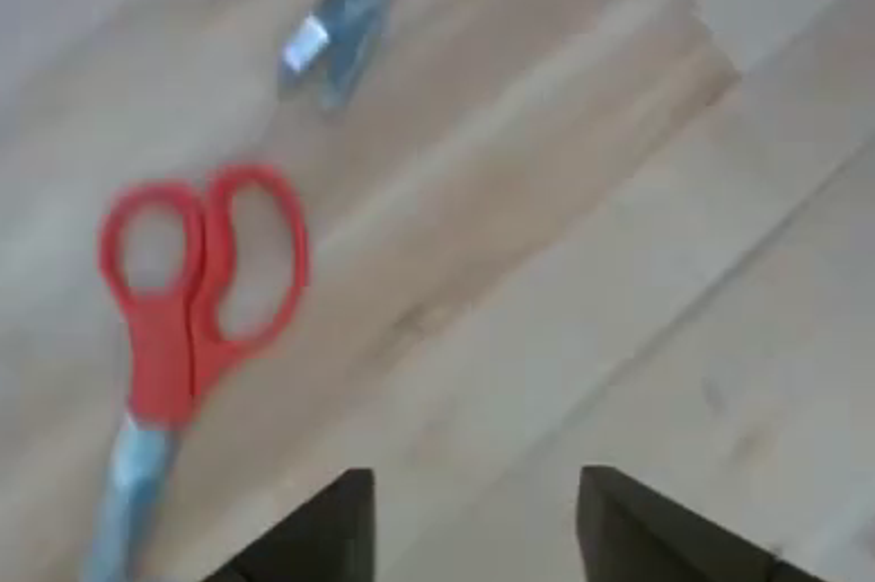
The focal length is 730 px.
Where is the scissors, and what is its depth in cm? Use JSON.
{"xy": [339, 30], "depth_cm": 22.2}
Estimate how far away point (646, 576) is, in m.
0.083
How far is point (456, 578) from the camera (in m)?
0.215
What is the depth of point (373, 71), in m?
0.223
